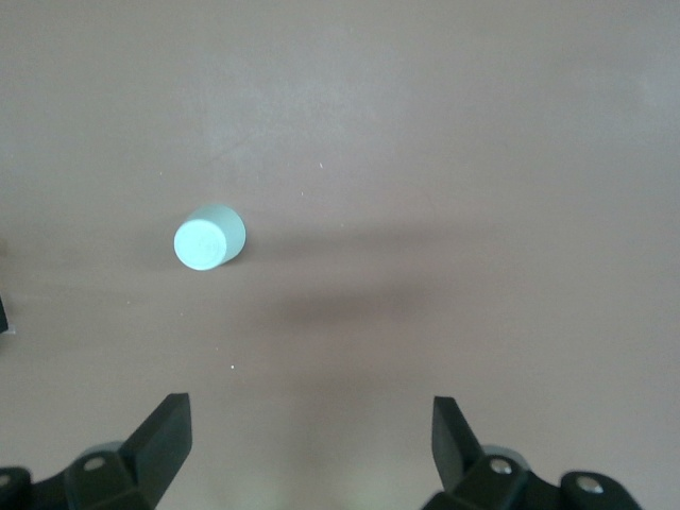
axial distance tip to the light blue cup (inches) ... 11.4
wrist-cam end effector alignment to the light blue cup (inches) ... 5.1 left; 1.8 up
